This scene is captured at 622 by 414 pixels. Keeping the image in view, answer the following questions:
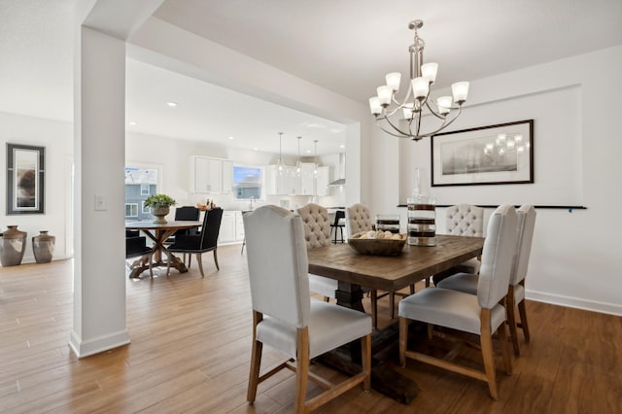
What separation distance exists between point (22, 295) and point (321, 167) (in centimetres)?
689

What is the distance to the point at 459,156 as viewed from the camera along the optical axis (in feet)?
13.1

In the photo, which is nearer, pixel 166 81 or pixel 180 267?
pixel 166 81

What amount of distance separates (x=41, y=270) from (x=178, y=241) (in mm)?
2184

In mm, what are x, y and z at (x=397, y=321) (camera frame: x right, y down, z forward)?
(721, 958, 2645)

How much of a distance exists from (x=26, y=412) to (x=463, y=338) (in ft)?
8.88

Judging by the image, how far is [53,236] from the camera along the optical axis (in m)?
5.32

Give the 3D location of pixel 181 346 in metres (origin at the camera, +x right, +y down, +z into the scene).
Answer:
(-0.94, 1.01, 2.29)

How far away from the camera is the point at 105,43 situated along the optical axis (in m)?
2.20

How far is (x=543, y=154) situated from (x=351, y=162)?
2.28 meters

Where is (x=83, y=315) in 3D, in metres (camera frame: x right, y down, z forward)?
(-1.53, 0.73, 2.12)

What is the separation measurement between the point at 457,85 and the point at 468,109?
1.76 meters

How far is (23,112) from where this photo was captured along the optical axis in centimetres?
495

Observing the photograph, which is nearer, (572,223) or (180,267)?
(572,223)

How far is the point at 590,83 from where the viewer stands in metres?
3.07

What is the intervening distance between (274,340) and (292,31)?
241 centimetres

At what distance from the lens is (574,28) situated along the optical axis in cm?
263

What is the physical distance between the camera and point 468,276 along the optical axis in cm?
257

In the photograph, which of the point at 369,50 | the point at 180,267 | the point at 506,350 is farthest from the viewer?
the point at 180,267

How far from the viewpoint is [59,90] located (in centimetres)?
402

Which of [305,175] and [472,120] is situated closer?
[472,120]

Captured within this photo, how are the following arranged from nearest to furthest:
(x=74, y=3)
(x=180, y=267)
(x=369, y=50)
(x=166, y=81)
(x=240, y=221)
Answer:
(x=74, y=3) → (x=369, y=50) → (x=166, y=81) → (x=180, y=267) → (x=240, y=221)

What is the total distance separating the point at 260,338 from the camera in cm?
162
